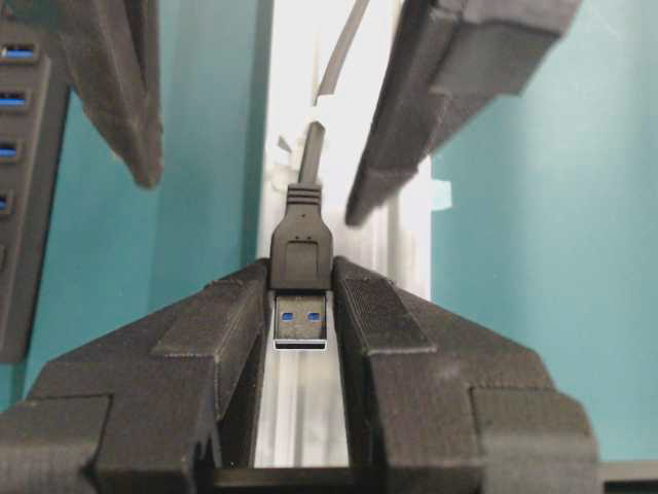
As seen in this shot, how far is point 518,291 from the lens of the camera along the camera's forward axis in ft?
0.81

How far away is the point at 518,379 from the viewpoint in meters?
0.08

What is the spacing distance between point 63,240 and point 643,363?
8.82 inches

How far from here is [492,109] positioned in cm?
26.6

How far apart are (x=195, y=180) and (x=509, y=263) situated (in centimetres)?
12.7

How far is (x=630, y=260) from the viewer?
0.25 metres

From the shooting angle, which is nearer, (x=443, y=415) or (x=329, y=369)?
(x=443, y=415)

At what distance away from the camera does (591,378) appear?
0.24m

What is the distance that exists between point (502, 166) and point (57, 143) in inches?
7.01

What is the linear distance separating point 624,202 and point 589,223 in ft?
0.06

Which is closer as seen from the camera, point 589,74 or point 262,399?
point 262,399

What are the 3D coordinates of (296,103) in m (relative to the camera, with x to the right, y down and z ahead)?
(-0.007, -0.053, 0.251)

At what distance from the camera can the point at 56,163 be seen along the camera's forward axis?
26.1 centimetres

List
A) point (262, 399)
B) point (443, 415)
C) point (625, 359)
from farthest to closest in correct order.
point (625, 359) > point (262, 399) > point (443, 415)

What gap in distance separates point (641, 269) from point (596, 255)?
1.7 cm

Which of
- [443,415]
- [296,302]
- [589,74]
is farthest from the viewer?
[589,74]

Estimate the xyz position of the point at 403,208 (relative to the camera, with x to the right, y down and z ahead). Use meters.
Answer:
(0.032, -0.012, 0.236)

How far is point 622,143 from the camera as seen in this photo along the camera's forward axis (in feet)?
0.86

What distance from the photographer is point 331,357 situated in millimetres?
220

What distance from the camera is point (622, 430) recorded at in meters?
0.23

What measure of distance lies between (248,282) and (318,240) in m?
0.03

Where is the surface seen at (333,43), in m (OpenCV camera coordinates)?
(0.007, -0.079, 0.261)
